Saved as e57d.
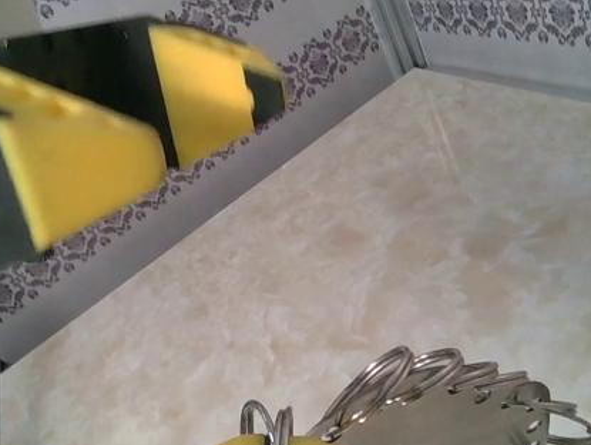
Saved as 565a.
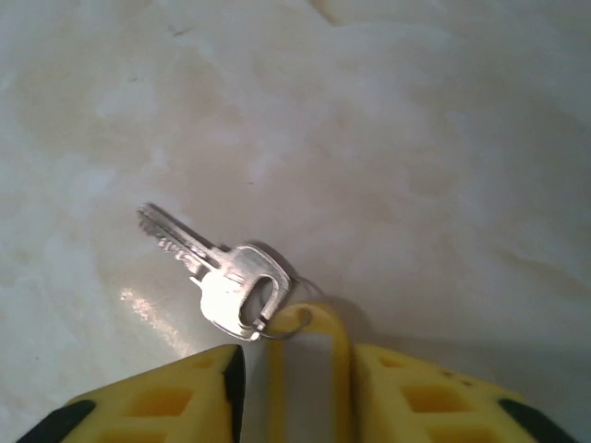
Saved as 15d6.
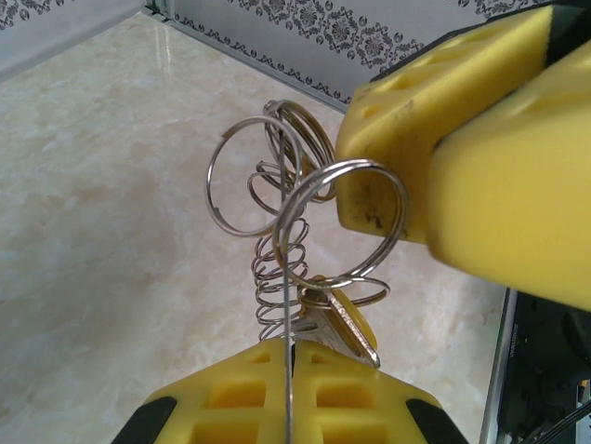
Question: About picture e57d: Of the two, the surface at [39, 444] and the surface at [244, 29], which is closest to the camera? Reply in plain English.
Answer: Of the surface at [39, 444] and the surface at [244, 29], the shallower in depth is the surface at [39, 444].

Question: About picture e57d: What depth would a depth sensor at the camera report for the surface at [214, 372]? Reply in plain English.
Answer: The range from the camera to the surface at [214, 372] is 523 mm.

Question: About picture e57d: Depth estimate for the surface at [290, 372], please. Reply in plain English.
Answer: The range from the camera to the surface at [290, 372] is 480 mm.

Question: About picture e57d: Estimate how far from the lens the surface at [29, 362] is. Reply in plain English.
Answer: Looking through the camera, the surface at [29, 362] is about 688 mm away.

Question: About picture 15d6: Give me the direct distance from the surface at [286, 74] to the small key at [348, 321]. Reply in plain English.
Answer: A straight line from the surface at [286, 74] to the small key at [348, 321] would be 669 mm long.

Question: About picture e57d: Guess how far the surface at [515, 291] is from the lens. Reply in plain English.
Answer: From the lens, the surface at [515, 291] is about 442 mm away.

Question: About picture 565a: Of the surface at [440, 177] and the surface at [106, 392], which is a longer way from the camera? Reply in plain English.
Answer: Given the surface at [440, 177] and the surface at [106, 392], the farther one from the lens is the surface at [440, 177].

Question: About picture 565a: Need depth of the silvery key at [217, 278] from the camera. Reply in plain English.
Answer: The silvery key at [217, 278] lies at roughly 103 mm from the camera.

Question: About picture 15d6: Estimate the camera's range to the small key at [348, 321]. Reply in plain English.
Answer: Relative to the camera, the small key at [348, 321] sits at a depth of 86 mm.

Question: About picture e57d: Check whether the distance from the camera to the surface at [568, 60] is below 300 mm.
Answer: no

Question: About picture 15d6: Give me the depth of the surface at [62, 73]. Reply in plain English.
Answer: The depth of the surface at [62, 73] is 512 mm.

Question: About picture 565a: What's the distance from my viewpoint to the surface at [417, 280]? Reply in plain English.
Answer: In camera coordinates, the surface at [417, 280] has a depth of 94 mm.

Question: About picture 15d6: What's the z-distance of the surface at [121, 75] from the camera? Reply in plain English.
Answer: The camera is separated from the surface at [121, 75] by 534 mm.

